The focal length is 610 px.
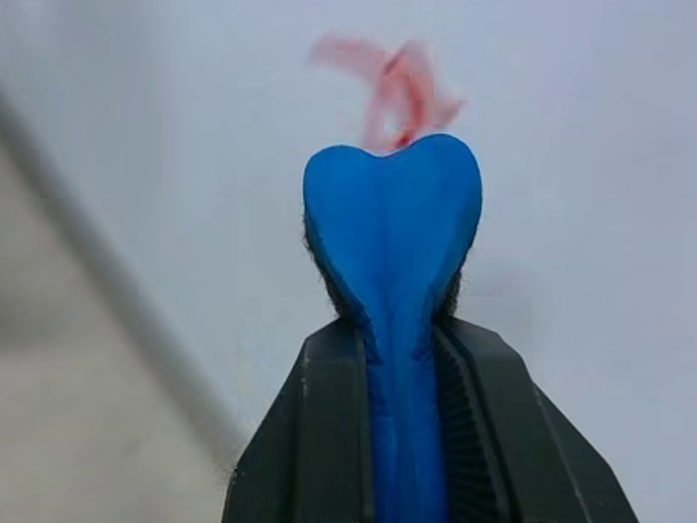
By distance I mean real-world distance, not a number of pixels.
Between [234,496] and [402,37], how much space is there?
0.13 metres

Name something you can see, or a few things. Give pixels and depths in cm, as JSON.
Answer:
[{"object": "eraser", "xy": [394, 256], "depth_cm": 9.8}, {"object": "drawings", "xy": [388, 80], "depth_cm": 15.9}]

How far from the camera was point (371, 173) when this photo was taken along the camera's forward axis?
0.11 meters

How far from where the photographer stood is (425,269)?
94mm

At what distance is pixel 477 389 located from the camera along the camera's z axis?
0.07m

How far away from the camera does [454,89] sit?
0.503 ft

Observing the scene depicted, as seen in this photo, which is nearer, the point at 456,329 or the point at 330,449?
the point at 330,449

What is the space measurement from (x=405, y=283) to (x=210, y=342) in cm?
11.7

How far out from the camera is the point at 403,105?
158 millimetres

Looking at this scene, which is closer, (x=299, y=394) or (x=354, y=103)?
(x=299, y=394)

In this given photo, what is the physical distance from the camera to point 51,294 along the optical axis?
20.0cm

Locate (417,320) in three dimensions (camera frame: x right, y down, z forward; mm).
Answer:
(10, 9, 91)

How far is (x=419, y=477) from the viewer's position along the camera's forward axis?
0.08 meters

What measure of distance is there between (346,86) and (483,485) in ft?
0.39

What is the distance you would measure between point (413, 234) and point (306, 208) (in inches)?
0.72

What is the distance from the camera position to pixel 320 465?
6.3 cm

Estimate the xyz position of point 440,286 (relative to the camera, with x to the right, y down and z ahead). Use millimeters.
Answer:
(14, 4, 92)
